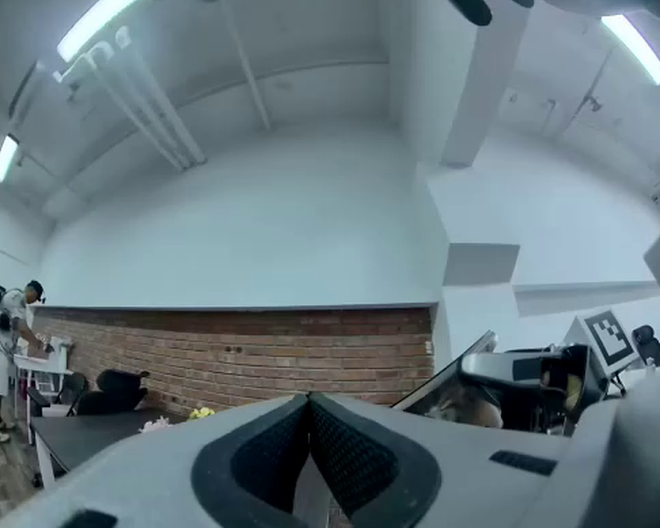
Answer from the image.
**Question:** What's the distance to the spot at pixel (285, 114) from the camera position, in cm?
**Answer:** About 162.7 cm

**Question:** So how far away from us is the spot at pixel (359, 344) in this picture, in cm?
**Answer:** About 101.0 cm

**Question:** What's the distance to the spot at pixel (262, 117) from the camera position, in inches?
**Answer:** About 60.0 in

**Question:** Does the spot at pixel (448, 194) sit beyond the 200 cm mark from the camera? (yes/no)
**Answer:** No

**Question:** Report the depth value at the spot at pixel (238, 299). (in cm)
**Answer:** About 99.5 cm

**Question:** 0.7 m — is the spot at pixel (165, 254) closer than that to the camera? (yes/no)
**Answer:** No

